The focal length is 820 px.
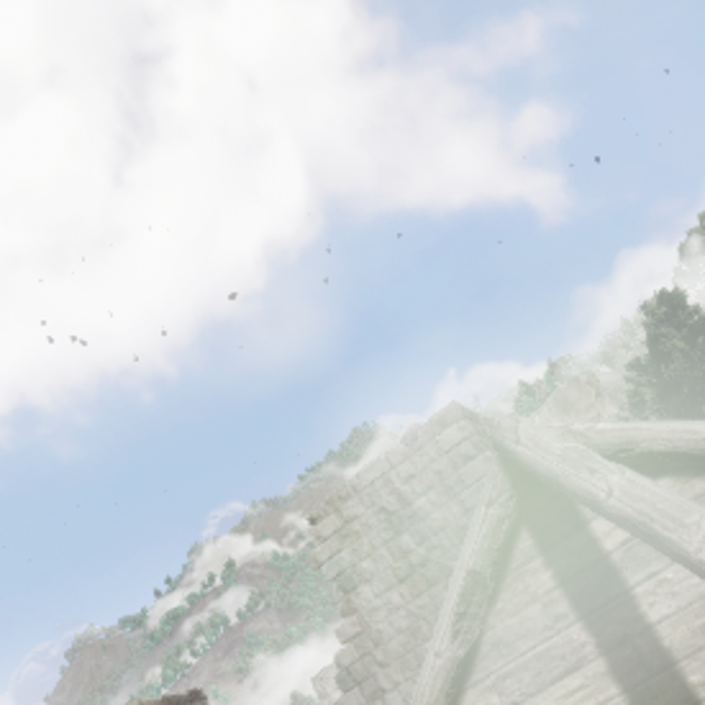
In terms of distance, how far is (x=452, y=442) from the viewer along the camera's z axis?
16.7 meters

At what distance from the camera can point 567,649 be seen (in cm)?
781

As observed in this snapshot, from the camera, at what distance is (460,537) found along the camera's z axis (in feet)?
53.5

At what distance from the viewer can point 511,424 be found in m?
8.01

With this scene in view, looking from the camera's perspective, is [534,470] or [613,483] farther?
[534,470]

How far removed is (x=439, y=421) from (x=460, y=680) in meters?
9.04

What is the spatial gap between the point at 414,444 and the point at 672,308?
46.7 metres

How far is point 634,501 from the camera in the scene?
609cm

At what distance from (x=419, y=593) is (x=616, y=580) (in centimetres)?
928

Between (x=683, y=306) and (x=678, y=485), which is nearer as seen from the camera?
(x=678, y=485)

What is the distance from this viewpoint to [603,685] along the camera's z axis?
7.59 m

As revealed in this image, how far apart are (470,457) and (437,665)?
8.55 m

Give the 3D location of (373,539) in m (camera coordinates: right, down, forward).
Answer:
(0.44, 3.99, 17.21)

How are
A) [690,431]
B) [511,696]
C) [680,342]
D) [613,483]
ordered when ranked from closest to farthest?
1. [613,483]
2. [690,431]
3. [511,696]
4. [680,342]

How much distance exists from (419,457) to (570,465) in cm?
1021

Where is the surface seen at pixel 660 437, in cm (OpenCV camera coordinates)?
(281, 79, 751)

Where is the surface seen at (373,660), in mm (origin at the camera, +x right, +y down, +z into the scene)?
(428, 6331, 16633)

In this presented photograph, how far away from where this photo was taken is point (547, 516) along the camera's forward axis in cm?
811

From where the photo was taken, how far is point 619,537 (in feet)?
25.4

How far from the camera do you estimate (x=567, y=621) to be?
25.8 feet

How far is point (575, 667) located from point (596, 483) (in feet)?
7.55

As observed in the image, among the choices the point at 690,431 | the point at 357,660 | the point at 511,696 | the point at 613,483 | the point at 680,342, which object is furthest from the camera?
the point at 680,342

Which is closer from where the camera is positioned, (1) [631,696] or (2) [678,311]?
(1) [631,696]
